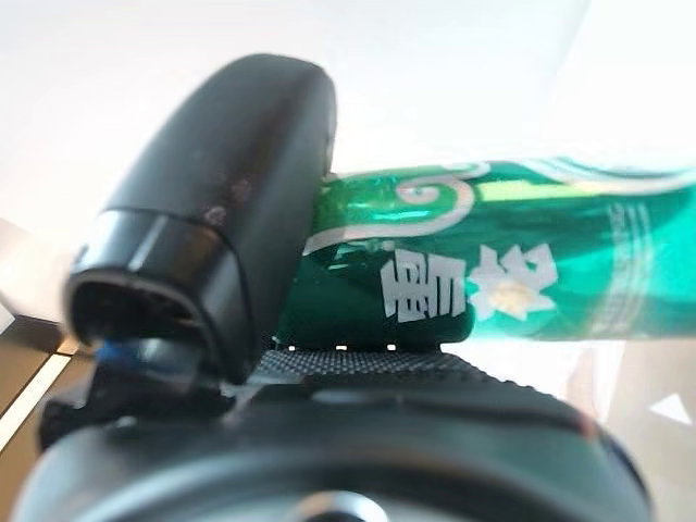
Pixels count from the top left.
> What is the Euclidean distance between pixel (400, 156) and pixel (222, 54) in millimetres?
174 mm
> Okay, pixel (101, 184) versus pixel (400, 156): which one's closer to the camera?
Pixel (400, 156)
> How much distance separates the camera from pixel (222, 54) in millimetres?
273 mm
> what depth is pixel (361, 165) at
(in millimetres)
313 mm
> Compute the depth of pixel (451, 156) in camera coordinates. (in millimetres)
291 mm
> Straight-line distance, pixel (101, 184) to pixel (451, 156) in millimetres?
390 mm
